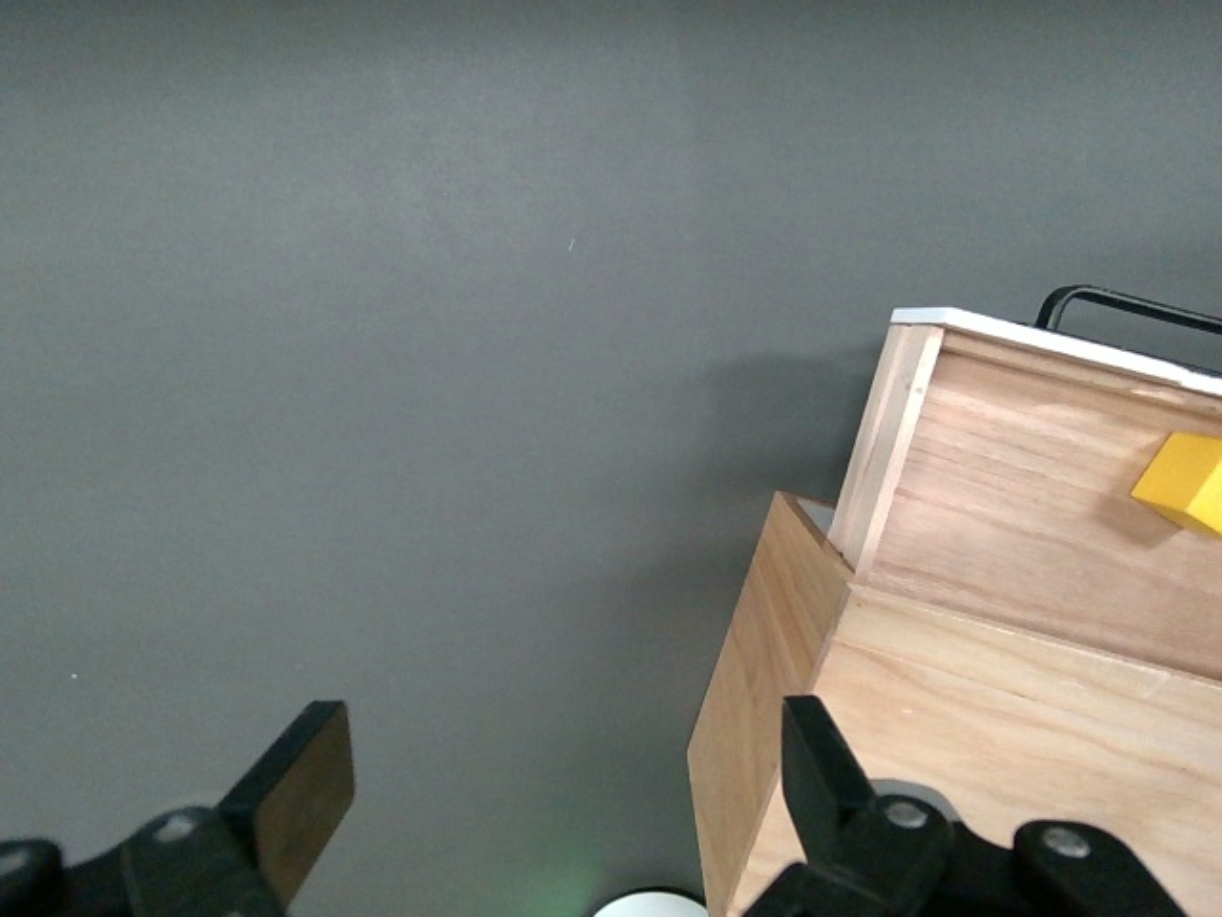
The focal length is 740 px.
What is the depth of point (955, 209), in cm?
55.5
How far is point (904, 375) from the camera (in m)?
0.436
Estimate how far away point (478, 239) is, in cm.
56.4
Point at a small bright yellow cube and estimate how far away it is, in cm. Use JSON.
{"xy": [1180, 482], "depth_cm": 44.5}
